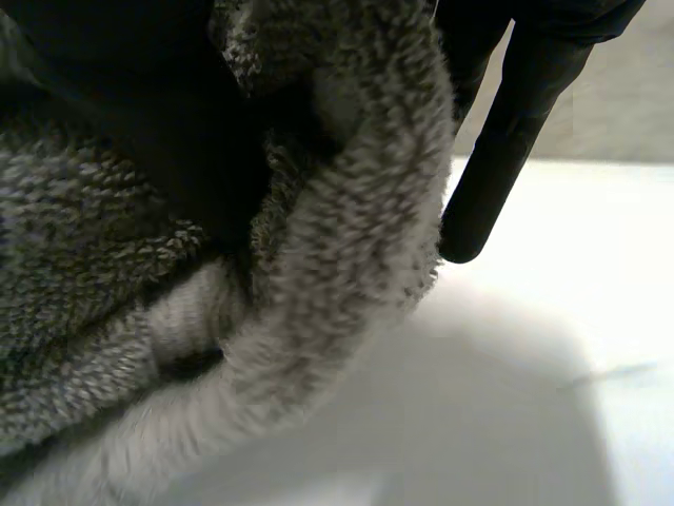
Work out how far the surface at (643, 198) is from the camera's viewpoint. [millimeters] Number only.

362

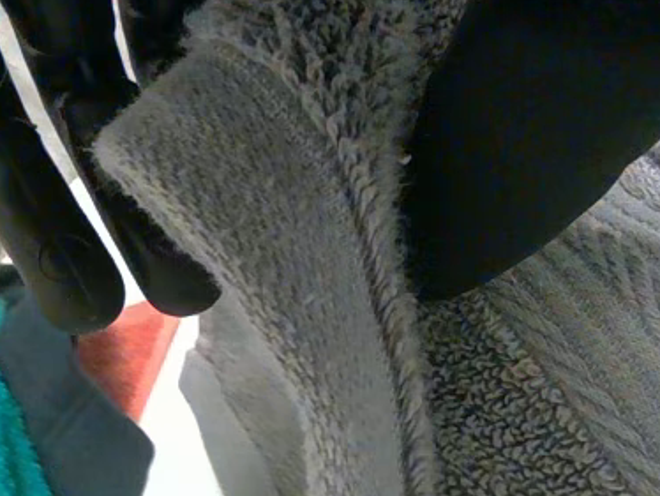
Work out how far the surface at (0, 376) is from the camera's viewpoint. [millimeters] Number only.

208

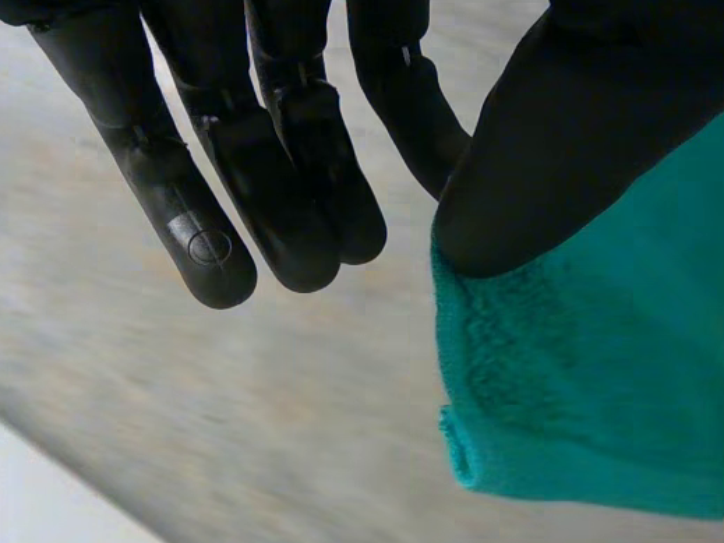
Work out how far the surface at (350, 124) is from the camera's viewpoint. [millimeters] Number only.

548

